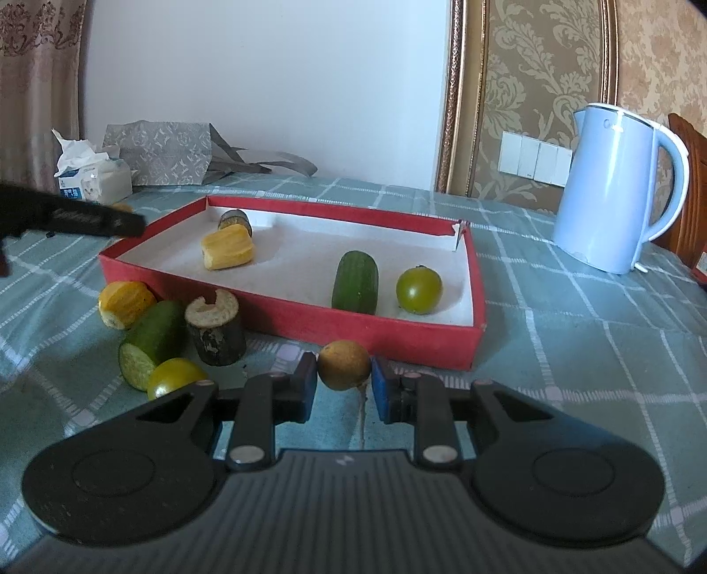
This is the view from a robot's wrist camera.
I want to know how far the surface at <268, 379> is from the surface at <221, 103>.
That's roughly 90.8 centimeters.
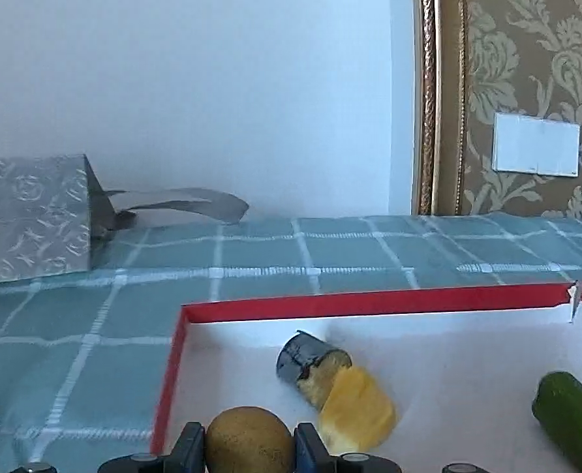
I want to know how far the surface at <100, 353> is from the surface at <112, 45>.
That's roughly 54.0 centimeters.
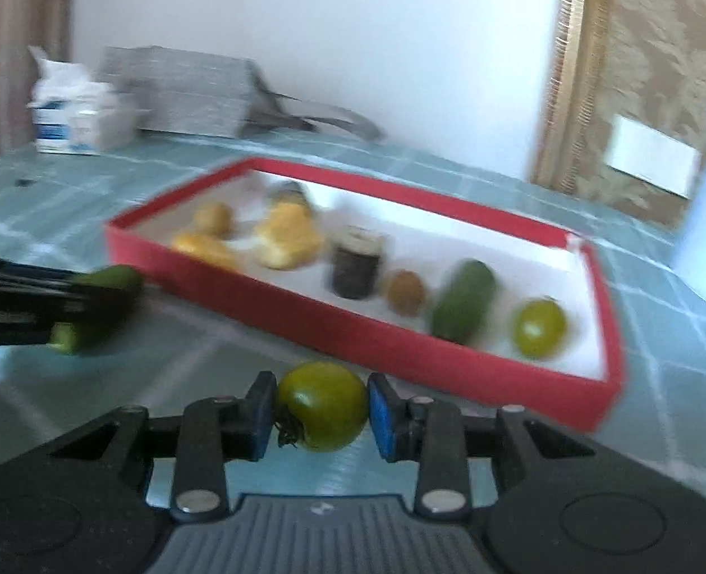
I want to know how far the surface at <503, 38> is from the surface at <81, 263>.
That's roughly 74.4 centimeters.
